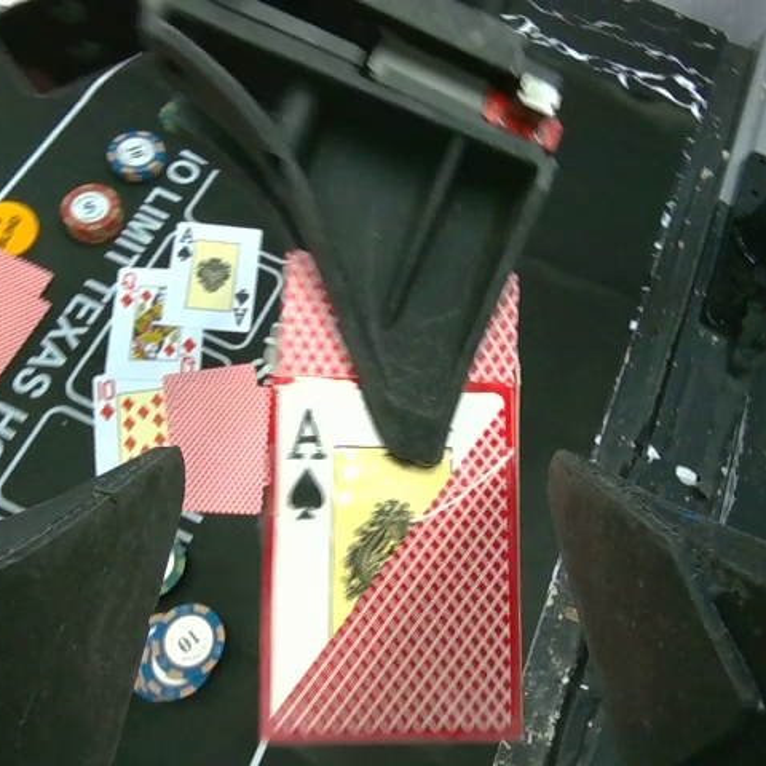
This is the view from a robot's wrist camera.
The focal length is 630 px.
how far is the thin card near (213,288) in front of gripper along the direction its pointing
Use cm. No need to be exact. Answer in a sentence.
The forward distance from the fingertips along the gripper's axis to the thin card near (213,288) is 27 centimeters.
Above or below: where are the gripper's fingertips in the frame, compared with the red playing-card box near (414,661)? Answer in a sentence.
In the frame, the gripper's fingertips are above the red playing-card box near (414,661).
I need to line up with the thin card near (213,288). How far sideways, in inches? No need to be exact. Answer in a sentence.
In the left-right direction, the thin card near (213,288) is displaced from the claw by 5 inches to the left.
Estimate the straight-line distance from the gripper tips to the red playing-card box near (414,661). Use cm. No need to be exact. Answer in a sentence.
The distance from the fingertips to the red playing-card box near (414,661) is 5 centimeters.
